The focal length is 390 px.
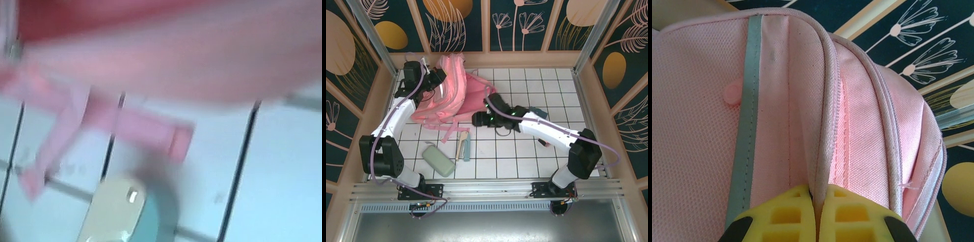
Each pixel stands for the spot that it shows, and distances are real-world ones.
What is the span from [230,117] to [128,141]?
3.06 inches

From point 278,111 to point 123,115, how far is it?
0.111 meters

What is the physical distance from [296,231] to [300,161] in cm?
4.1

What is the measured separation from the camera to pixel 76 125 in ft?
1.008

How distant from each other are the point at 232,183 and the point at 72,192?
0.423 feet

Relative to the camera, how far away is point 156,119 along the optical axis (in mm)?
277

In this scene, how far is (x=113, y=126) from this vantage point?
29.2 centimetres

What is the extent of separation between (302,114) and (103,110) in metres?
0.142

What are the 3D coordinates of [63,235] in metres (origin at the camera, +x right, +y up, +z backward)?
(-0.078, -0.091, -0.301)

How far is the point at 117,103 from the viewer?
29.2cm

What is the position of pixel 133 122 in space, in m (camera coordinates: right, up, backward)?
(-0.021, -0.001, -0.285)

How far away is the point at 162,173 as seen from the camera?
270 mm

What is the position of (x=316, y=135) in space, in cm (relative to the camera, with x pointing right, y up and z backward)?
(9.1, -0.9, -23.0)

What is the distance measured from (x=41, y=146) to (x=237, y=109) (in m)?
0.167

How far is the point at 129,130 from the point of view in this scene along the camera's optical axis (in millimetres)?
286

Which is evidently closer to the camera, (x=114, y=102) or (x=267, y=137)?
(x=267, y=137)

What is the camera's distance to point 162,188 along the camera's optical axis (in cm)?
26.8

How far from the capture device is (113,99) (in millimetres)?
293

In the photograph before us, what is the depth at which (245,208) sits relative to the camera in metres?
0.241
